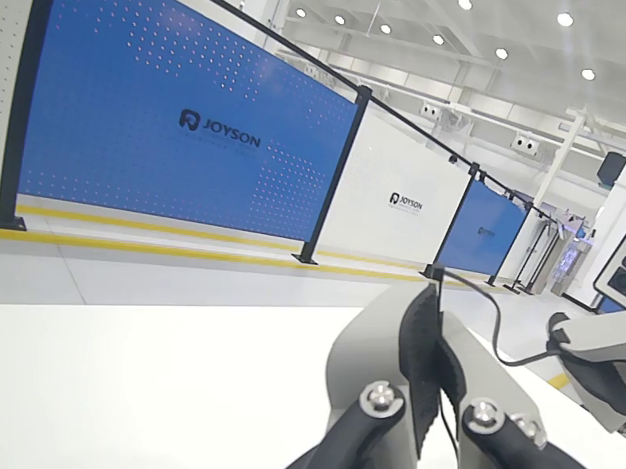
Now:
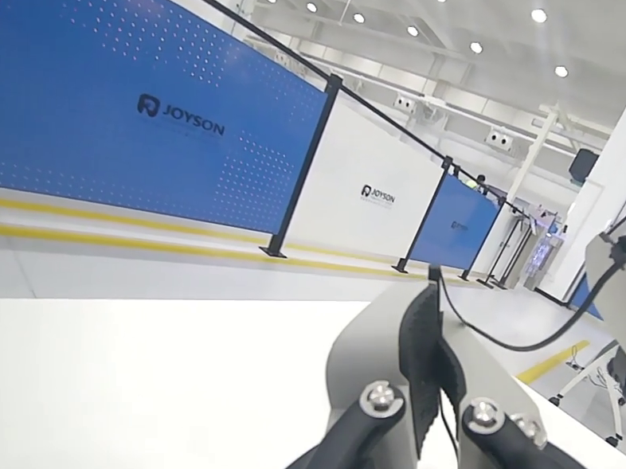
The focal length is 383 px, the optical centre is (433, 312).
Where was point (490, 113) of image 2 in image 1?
[516, 118]
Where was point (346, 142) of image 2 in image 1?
[375, 151]
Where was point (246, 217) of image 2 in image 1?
[280, 226]
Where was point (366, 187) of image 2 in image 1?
[394, 194]
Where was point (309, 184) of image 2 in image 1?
[339, 192]
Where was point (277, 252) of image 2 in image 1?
[309, 259]
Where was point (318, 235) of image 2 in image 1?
[348, 242]
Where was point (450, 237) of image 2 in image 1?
[477, 243]
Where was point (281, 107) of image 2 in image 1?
[313, 119]
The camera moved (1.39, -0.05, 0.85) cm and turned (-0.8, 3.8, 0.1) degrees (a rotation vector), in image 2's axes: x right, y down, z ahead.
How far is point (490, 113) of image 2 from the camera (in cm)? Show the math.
Same point in image 1: (516, 118)
Lens distortion: small
Corrected for the turn = (516, 118) rotated by (0.8, -3.8, -0.1) degrees = (490, 114)
Shift in y = 114 - 113 = 1 px, too small to triangulate
Estimated depth ≈ 572.5 cm
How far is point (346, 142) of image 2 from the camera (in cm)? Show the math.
Same point in image 1: (375, 151)
Lens distortion: small
Corrected for the turn = (375, 151) rotated by (0.8, -3.8, -0.1) degrees = (348, 143)
Shift in x = 348 - 346 = 2 px, too small to triangulate
Estimated depth ≈ 249.8 cm
